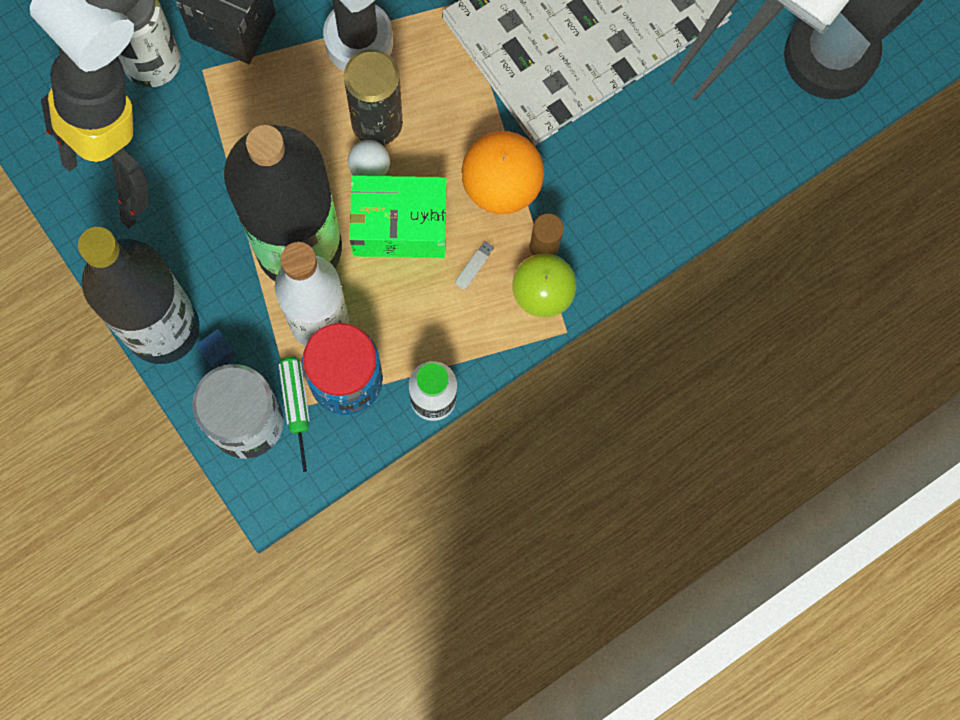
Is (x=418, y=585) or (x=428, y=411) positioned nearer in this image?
(x=428, y=411)

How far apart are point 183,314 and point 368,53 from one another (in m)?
0.304

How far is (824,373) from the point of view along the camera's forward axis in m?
2.216

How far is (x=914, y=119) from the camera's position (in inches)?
90.42

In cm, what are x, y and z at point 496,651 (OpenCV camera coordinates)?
(2.2, 39.7, 212.7)

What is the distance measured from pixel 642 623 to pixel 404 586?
1.108ft

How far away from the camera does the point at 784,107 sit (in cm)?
163.1

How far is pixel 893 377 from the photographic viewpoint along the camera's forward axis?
2.217 metres

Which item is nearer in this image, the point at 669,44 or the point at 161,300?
the point at 161,300

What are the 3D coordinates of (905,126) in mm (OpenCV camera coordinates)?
(624, -343, 2294)

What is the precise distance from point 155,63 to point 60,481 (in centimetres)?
80.0

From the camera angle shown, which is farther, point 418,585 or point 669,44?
point 418,585

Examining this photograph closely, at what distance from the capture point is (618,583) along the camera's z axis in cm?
214.9

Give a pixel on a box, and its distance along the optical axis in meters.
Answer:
(398, 216), 1.530 meters

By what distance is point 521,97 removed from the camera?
5.274ft

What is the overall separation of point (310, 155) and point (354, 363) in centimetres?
21.3

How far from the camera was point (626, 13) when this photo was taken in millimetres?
1629

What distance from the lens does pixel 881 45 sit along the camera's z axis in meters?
1.613

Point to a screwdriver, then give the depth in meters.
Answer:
[295, 399], 1.535 meters
